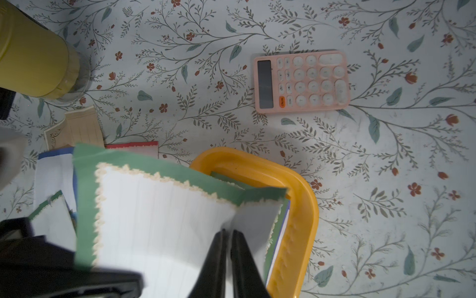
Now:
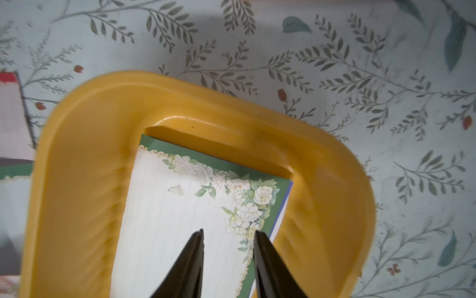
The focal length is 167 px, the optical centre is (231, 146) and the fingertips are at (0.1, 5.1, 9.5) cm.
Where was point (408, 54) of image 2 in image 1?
[349, 135]
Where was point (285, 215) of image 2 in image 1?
[288, 222]
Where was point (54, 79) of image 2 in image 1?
[173, 144]
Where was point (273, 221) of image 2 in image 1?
[280, 225]
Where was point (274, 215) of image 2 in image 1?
[280, 221]
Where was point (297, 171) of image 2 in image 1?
[292, 195]
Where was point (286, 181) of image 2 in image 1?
[286, 200]
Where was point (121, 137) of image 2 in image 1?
[204, 171]
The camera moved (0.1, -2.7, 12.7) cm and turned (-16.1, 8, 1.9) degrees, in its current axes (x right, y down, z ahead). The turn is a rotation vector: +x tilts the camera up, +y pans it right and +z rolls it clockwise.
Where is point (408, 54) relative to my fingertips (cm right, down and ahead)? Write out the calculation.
Same point in image 1: (349, 135)
Lens distortion: small
With the camera's turn undone = (349, 135) rotated by (16.1, -8, -1.9) degrees = (322, 85)
Parallax in x = 322 - 408 = -86 px
Pixels from centre = 322 - 231 = 91 px
Depth = (focal length * move right - pixels from centre * move ahead) / parallax = (167 * 0.1 - 91 * 12.7) / (-86) = (16.7 - 1155.7) / (-86) = -1139 / (-86) = 13.2 cm
Right of the camera: about 14.1 cm
Down from the camera: about -6.7 cm
From the fingertips = (right, down, depth) - fingertips = (14.1, -6.7, 13.2) - (0.1, 5.1, 9.5) = (14.0, -11.8, 3.7) cm
If I closed now, would that point be between the fingertips? no
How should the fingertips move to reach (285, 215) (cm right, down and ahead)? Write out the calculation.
Same point in image 1: (288, 222)
Lens distortion: small, but non-square pixels can throw off triangulation
Depth: about 14.2 cm
Right of the camera: about 4.6 cm
Down from the camera: about 5.5 cm
From the fingertips = (right, down, depth) - fingertips = (4.6, 5.5, 14.2) - (0.1, 5.1, 9.5) = (4.5, 0.4, 4.7) cm
If I closed now, would that point be between the fingertips? no
